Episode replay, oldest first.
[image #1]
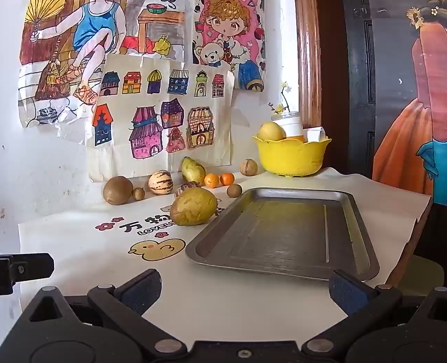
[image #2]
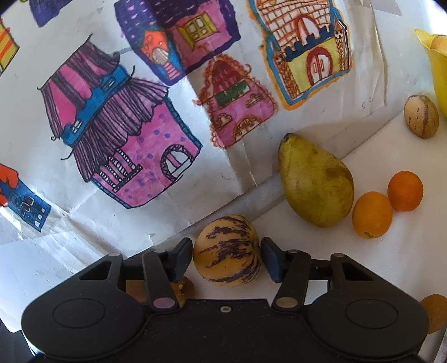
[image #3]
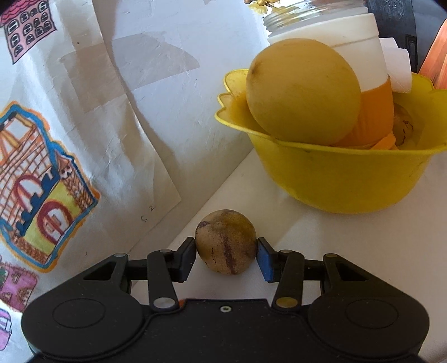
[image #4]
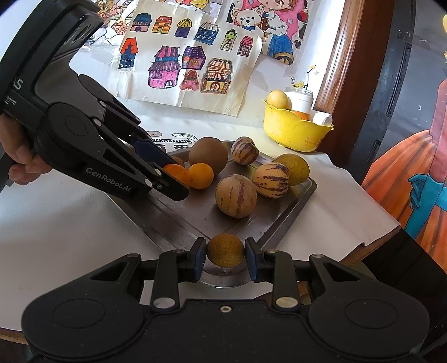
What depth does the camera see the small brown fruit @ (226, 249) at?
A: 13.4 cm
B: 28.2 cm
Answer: A
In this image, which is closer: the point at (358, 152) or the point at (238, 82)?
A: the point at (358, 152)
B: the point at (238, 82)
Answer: B
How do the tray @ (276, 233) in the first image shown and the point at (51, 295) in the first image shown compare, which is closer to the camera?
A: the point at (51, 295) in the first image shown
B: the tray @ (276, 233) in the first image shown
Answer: A
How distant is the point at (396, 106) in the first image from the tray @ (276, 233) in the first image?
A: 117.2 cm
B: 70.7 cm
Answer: B
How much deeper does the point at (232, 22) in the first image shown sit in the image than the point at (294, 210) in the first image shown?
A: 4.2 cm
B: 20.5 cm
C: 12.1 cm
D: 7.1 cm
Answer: B
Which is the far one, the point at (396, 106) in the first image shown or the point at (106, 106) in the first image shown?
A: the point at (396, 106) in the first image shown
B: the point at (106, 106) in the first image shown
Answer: A
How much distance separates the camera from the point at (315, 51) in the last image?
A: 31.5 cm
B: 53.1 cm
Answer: B
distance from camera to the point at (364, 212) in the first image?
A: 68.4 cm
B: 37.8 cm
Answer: B
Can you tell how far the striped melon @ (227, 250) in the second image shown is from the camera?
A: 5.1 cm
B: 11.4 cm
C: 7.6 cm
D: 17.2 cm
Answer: B
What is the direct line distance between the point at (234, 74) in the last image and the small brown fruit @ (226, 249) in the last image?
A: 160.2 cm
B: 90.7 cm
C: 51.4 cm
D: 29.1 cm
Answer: C
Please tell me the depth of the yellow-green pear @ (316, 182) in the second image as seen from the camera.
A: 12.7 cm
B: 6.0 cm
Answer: A
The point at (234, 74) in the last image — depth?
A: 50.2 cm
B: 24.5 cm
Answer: A
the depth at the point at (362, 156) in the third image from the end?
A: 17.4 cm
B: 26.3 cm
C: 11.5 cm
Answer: A
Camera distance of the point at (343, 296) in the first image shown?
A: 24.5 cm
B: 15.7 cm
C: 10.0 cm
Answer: C
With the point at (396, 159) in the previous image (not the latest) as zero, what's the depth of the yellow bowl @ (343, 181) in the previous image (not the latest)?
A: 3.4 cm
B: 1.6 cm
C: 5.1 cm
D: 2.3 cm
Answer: A
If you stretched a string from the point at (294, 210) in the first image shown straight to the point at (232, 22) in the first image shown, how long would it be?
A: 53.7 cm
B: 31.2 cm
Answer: A
